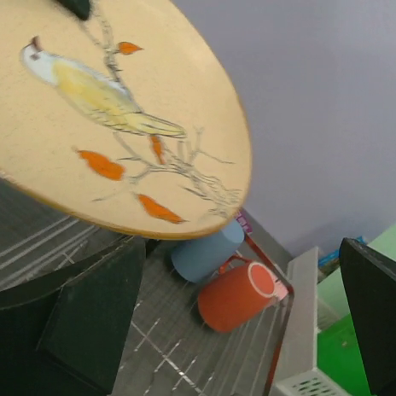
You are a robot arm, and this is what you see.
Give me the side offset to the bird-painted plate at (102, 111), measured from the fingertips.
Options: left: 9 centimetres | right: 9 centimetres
left: 9 centimetres

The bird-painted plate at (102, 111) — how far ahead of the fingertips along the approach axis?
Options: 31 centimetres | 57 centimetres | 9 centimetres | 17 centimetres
9 centimetres

